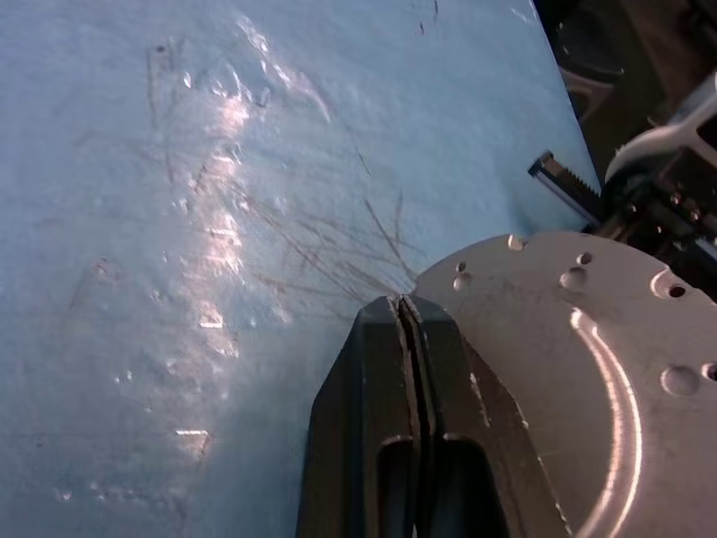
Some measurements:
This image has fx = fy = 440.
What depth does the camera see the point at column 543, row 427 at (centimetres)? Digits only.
8.3
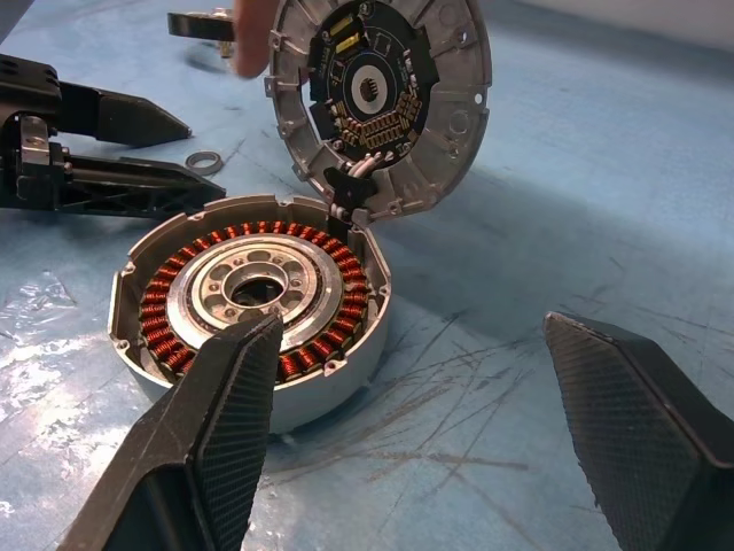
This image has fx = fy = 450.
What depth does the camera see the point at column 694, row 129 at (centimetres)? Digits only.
31.4
